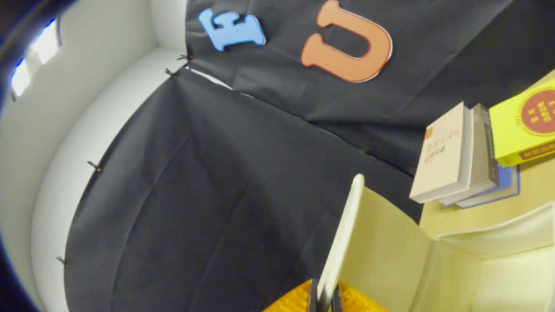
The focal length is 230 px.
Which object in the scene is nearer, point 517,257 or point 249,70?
point 517,257

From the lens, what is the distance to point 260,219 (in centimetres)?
95.7

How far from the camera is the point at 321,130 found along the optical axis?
107.6cm

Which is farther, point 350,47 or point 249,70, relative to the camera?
point 249,70

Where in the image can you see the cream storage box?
(553, 256)

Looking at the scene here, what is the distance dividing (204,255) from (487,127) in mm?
1150

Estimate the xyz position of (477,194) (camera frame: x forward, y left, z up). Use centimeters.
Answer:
(33.9, -41.4, -8.3)

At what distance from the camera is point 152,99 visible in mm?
1273

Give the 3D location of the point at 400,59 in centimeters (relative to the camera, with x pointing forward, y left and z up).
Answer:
(62.5, -38.2, 39.3)

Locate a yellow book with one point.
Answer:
[546, 118]

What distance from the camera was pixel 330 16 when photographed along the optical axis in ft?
2.136

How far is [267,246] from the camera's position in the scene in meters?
0.908

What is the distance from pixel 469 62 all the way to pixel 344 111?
1.885 ft

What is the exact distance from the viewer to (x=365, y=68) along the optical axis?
741 millimetres

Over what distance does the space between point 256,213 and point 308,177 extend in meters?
0.289

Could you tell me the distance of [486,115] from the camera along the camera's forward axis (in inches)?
15.42

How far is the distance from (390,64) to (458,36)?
11.00 inches

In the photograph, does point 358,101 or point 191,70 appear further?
point 191,70

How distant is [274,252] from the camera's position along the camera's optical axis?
0.897 m
